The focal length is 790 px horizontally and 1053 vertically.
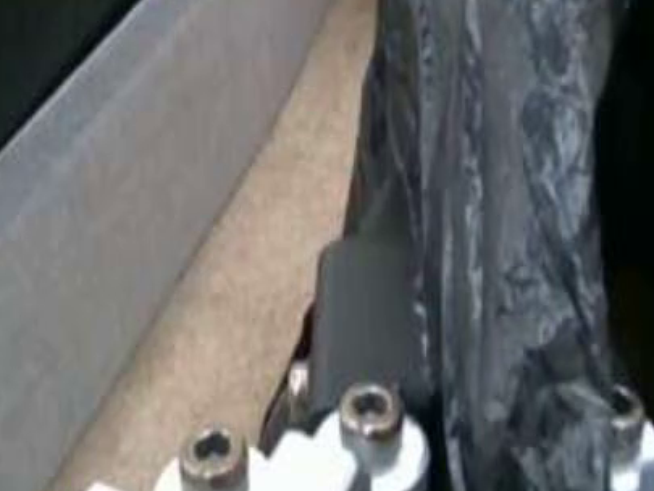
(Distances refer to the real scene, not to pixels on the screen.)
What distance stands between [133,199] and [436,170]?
56.6cm

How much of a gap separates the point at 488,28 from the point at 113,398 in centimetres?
60.0

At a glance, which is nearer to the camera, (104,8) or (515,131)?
(515,131)

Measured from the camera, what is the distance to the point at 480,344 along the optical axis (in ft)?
0.312

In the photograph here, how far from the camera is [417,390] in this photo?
4.01 inches

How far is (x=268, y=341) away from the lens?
2.305 feet

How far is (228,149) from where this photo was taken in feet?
2.562

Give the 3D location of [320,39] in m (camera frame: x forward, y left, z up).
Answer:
(0.981, 0.007, 0.193)

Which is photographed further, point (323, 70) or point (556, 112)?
point (323, 70)

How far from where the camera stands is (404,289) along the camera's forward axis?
112 mm

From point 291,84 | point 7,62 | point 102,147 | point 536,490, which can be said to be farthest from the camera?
point 291,84

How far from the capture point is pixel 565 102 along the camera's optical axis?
10.0cm

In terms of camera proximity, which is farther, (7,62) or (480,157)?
(7,62)

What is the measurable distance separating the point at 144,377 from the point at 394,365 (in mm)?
609

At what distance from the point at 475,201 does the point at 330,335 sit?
0.024 m

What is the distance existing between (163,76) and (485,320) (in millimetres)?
600

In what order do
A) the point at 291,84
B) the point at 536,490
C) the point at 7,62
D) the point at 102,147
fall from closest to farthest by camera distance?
1. the point at 536,490
2. the point at 7,62
3. the point at 102,147
4. the point at 291,84

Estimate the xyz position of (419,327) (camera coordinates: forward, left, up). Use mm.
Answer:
(108, -13, -8)

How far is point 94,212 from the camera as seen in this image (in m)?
0.603

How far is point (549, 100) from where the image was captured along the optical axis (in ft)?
0.329

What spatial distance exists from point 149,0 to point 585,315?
62.0cm

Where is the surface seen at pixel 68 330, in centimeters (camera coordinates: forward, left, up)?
(59.3, 19.1, -4.7)

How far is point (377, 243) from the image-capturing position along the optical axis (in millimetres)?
118
